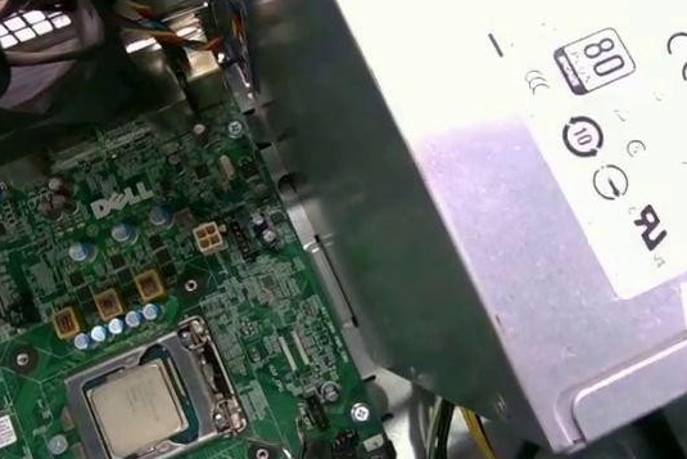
The estimated width of the cpu is 3 cm.
The depth of the cpu is 20 cm.
The estimated depth of the grey power supply from the camera is 8 cm.
The range from the camera to the green motherboard is 22 cm.
distance from the cpu at (138, 404) to the green motherboard at (134, 270) is roughly 5 cm
